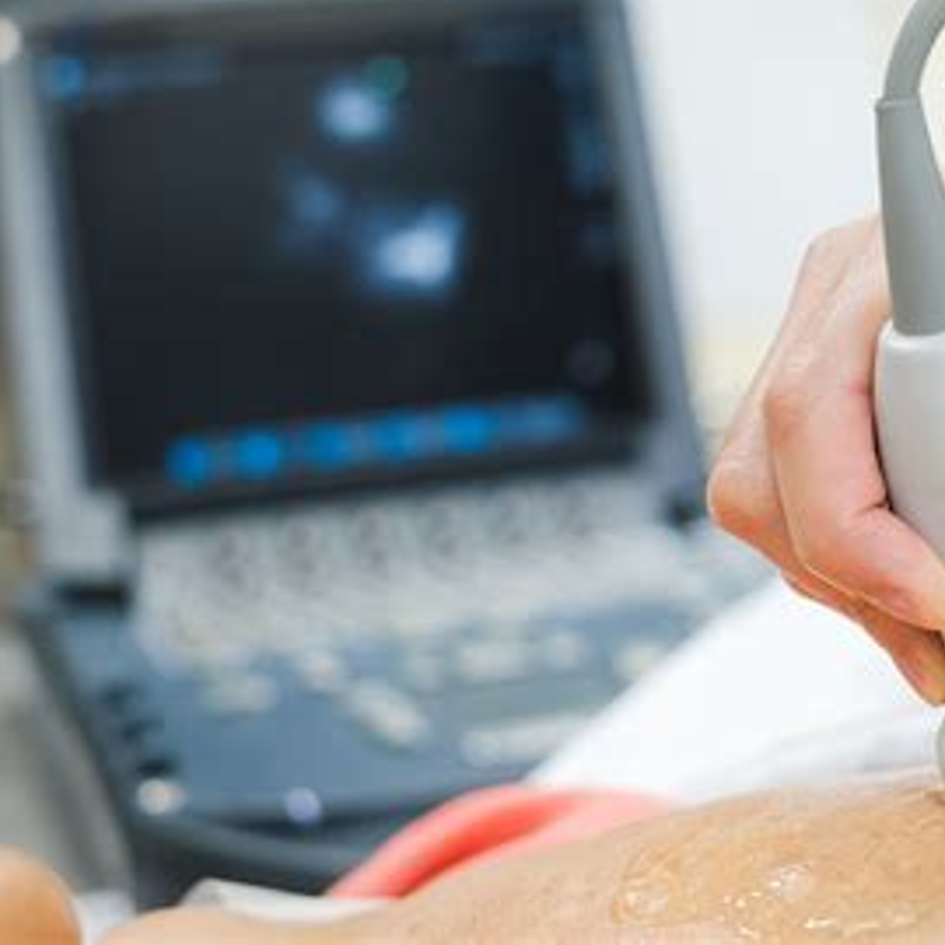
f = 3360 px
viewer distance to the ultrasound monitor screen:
1.2 m
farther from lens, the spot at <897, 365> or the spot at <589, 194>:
the spot at <589, 194>
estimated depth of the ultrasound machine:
1.2 m
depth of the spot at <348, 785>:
1.0 m
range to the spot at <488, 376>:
1.3 m
